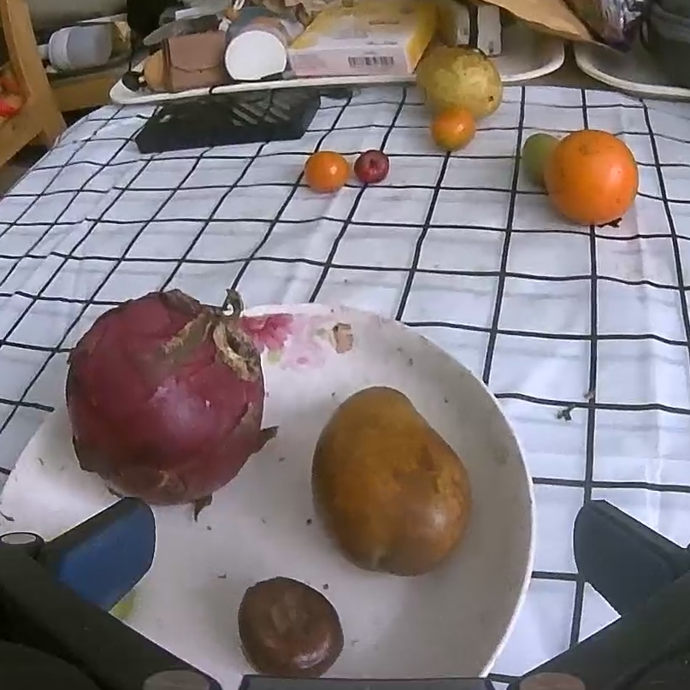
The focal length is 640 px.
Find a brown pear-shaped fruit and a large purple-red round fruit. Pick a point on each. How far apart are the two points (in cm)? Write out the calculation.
Brown pear-shaped fruit: pixel (390, 482), depth ≈ 19.7 cm
Large purple-red round fruit: pixel (166, 399), depth ≈ 20.4 cm
Difference in the image plane ≈ 7.7 cm
Depth difference = 20.4 − 19.7 = 0.7 cm
Total distance = √(difference in the image plane² + depth difference²) = √(7.7² + 0.7²) = 7.7 cm
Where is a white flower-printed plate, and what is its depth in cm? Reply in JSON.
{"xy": [510, 439], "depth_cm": 21.4}
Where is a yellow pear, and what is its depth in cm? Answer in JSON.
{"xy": [457, 79], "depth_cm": 40.8}
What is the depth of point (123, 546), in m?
0.111
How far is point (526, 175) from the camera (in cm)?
38.4
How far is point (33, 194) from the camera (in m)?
0.478
